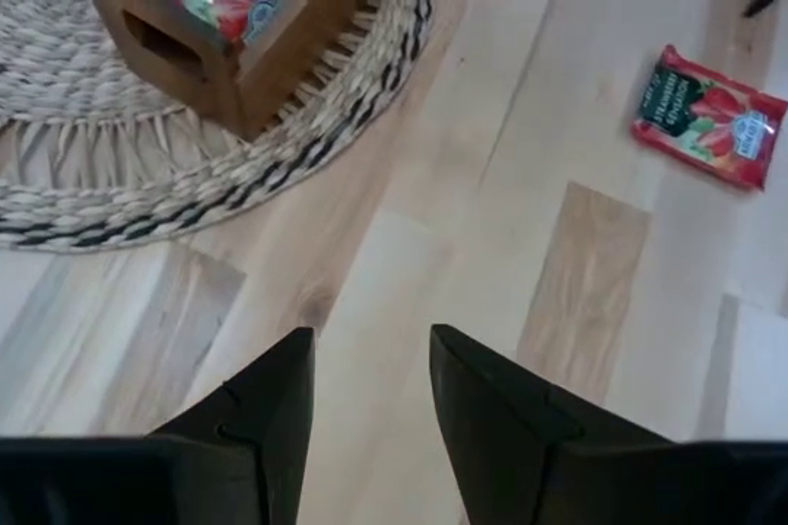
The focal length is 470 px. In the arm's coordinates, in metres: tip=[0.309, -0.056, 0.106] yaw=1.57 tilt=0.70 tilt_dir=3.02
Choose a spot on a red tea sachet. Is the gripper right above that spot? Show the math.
Red tea sachet: at (707, 118)
Going straight down, the gripper lands at: (329, 393)
Offset right in the image ~ 0.209 m
Offset up in the image ~ 0.148 m
Image right, in the arm's axes = (cos(yaw), sin(yaw)) = (cos(1.57), sin(1.57)) = (0.001, 1.000)
Image up, in the arm's axes = (-sin(yaw), cos(yaw)) = (-1.000, 0.001)
Move = offset right * image right + offset up * image up = 0.209 * (0.001, 1.000) + 0.148 * (-1.000, 0.001) = (-0.148, 0.209) m
Target = tip + move = (0.309, -0.056) + (-0.148, 0.209) = (0.161, 0.153) m
Length of the move = sqrt((-0.148)**2 + 0.209**2) = 0.256 m
Lined up (within 0.02 m)? 0.256 >= 0.02, so no
